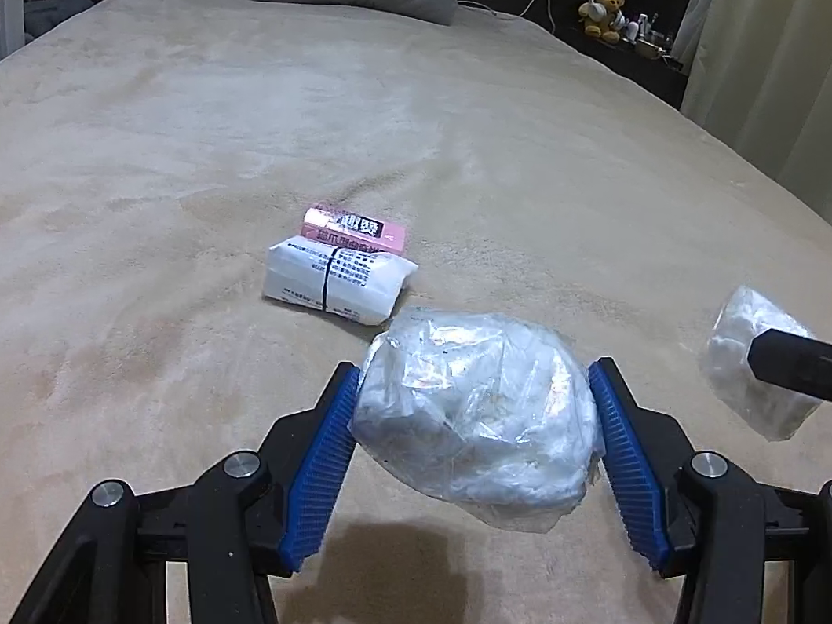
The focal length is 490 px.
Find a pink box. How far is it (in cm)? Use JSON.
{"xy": [356, 231], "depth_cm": 29.0}
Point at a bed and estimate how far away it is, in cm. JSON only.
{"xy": [124, 216], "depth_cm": 26.0}
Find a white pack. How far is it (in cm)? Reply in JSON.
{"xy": [338, 279], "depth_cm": 25.4}
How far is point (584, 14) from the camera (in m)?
1.888
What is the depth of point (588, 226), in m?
0.431
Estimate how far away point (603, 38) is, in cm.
190.1
